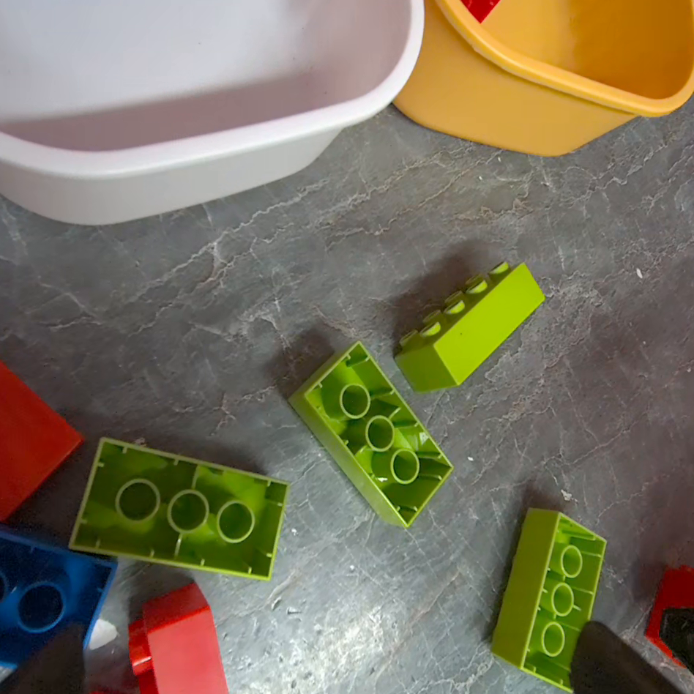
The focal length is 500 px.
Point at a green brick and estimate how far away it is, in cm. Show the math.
Location: (484, 312)
Opposite edges: (409, 381), (529, 272)
Apparent span = √((529 - 409)² + (381 - 272)²) = 162 px
Actual span ≈ 7.0 cm
Depth = focal length · actual span / apparent span = 500 · 7.0 / 162 = 21.6 cm
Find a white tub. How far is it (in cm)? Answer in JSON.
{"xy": [137, 74], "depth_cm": 19.2}
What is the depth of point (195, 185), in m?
0.163
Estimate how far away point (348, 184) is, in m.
0.227
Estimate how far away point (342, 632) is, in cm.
19.9
